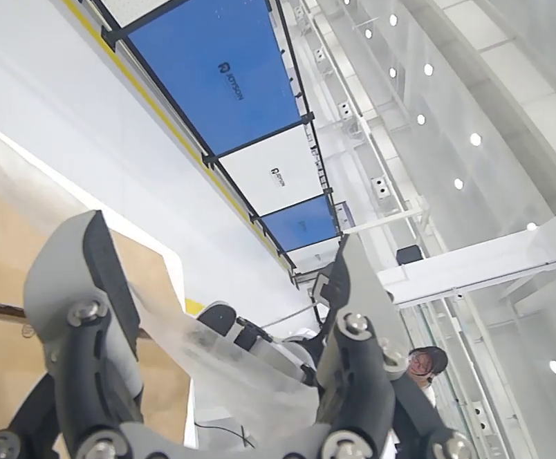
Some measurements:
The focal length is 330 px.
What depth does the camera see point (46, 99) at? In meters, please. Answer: about 1.366 m
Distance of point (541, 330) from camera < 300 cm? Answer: no
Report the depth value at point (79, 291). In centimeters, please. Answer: about 8.2 cm
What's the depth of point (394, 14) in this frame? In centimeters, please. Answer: about 611.4 cm
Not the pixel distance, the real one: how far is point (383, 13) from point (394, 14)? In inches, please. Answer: about 9.4 in
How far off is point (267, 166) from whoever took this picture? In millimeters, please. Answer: about 3602 mm
